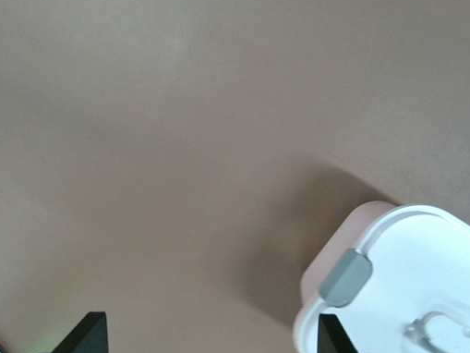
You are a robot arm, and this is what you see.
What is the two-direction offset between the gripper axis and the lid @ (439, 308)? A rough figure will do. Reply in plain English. It's 24 cm right and 8 cm down.
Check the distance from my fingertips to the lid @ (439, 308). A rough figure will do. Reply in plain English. 34 cm.
